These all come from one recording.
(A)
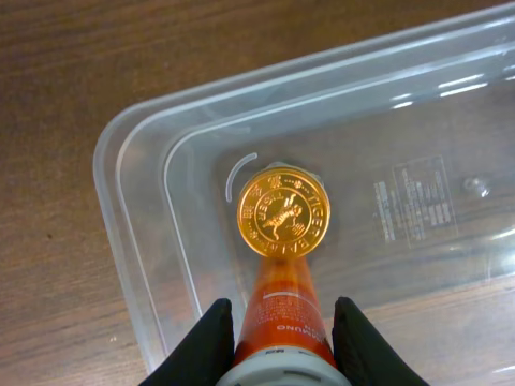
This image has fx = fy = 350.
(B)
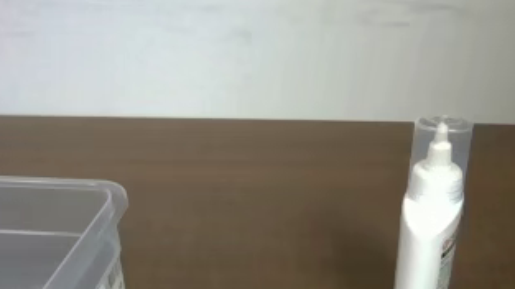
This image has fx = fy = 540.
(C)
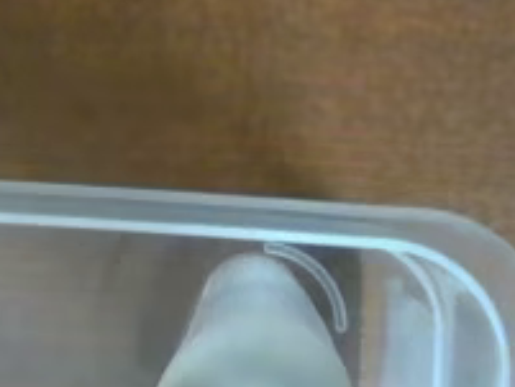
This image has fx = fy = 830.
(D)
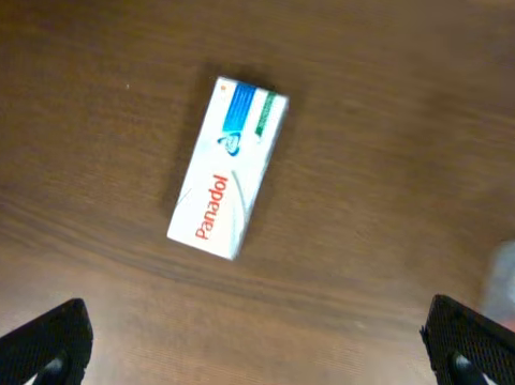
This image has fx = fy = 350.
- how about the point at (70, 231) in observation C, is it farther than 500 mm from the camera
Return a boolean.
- false
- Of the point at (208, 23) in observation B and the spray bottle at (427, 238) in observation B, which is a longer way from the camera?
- The more distant is the point at (208, 23) in observation B.
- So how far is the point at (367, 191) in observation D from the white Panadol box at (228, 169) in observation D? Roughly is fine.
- About 108 mm, straight-line.
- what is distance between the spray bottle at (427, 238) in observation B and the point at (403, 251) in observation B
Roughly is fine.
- My estimate is 19 mm.
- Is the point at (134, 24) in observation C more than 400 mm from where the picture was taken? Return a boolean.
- false
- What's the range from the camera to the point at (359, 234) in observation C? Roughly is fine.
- The camera is 225 mm from the point at (359, 234) in observation C.
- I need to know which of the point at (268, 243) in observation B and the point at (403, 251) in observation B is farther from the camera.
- The point at (268, 243) in observation B is more distant.
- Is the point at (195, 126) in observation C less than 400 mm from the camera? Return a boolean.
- true
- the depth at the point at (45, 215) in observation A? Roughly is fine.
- I'd estimate 214 mm.
